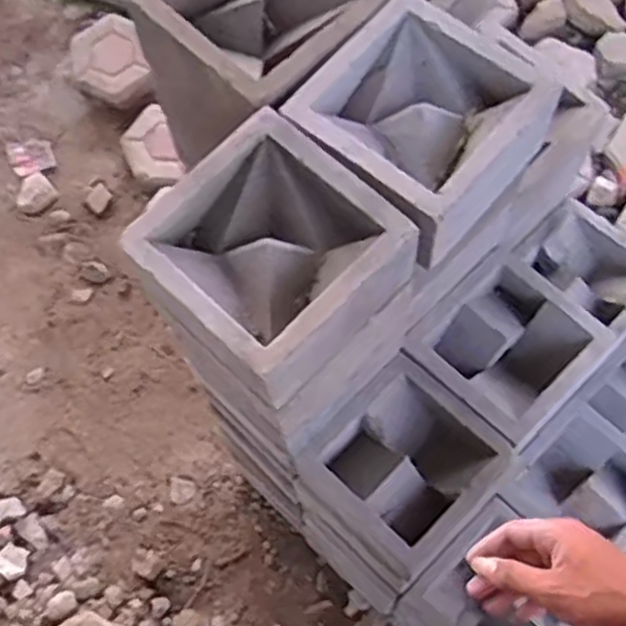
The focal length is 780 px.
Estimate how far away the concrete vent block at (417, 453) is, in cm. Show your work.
Edges: (446, 388), (332, 526)
Physical size ~ 22.4 cm
Apparent size = sqrt((446 - 332)**2 + (526 - 388)**2) = 179 px
Distance from the camera = focal length * physical size / apparent size = 780 * 22.4 / 179 = 97.6 cm
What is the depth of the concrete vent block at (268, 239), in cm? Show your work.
Edges: (355, 175), (192, 338)
Physical size ~ 22.0 cm
Apparent size = sqrt((355 - 192)**2 + (338 - 175)**2) = 231 px
Distance from the camera = focal length * physical size / apparent size = 780 * 22.0 / 231 = 74.3 cm
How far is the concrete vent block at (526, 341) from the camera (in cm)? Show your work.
Edges: (438, 311), (557, 412)
Physical size ~ 20.6 cm
Apparent size = sqrt((557 - 438)**2 + (412 - 311)**2) = 156 px
Distance from the camera = focal length * physical size / apparent size = 780 * 20.6 / 156 = 103.0 cm
